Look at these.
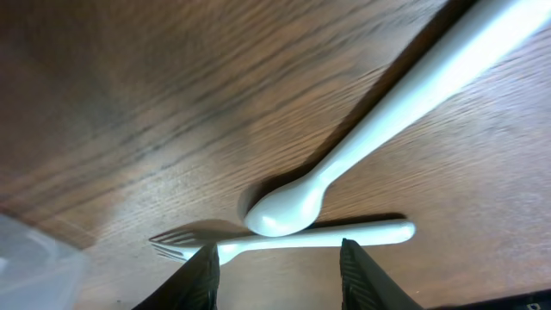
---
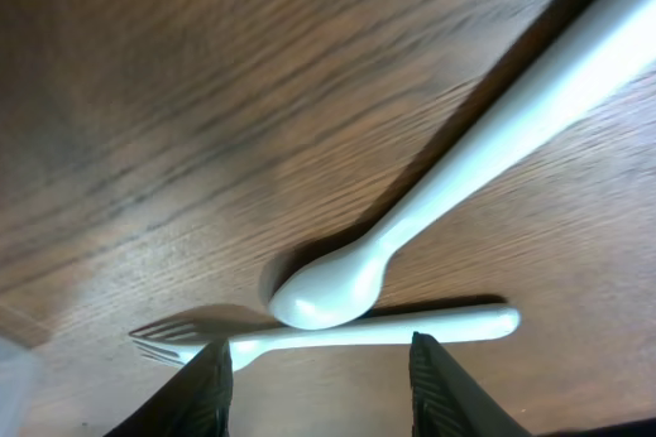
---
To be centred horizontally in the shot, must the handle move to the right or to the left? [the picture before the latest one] left
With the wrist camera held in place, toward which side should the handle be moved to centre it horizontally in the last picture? left
